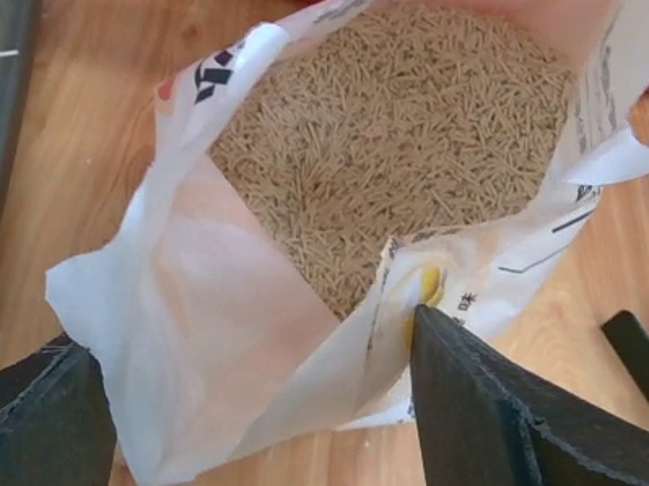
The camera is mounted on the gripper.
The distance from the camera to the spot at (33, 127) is 34.2 cm.
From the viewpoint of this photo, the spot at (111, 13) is 38.5 cm away.
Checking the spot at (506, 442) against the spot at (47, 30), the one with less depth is the spot at (506, 442).
